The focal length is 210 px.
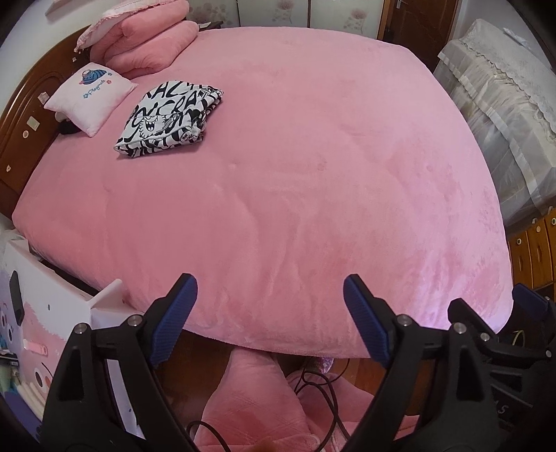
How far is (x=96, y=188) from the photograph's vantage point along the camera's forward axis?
22.39 inches

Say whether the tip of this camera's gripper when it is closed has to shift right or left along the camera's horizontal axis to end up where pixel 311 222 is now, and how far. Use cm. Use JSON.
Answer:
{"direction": "right", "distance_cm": 8.6}

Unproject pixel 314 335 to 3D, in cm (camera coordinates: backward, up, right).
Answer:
(-38.7, -23.1, 8.5)

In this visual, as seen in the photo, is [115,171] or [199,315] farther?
[115,171]

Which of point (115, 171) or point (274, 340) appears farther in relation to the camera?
point (115, 171)

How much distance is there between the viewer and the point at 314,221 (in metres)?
0.474

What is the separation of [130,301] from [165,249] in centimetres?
17.4

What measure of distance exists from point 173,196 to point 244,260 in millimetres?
272

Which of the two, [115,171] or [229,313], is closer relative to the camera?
[229,313]

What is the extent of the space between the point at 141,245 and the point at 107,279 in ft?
0.497

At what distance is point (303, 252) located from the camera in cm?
44.5

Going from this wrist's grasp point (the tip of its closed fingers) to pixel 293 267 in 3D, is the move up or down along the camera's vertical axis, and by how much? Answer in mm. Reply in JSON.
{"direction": "down", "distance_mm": 59}

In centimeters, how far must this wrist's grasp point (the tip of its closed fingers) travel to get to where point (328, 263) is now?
32.5

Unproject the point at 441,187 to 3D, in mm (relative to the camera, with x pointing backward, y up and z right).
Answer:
(-475, 99, 490)

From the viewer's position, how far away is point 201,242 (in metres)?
0.475

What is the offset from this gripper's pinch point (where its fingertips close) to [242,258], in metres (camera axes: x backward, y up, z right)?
(-0.316, -0.042, -0.063)

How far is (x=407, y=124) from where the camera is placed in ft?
1.892

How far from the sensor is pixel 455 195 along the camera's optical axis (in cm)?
45.4

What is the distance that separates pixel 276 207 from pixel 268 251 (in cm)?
10.6

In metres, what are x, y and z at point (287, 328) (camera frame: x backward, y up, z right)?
(-0.395, -0.215, 0.029)

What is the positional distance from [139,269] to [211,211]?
0.241m

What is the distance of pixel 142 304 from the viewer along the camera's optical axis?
419 millimetres

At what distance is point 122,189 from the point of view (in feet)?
1.819

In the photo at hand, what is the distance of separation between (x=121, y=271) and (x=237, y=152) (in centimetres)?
45.7

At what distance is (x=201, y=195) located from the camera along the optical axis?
0.525 metres
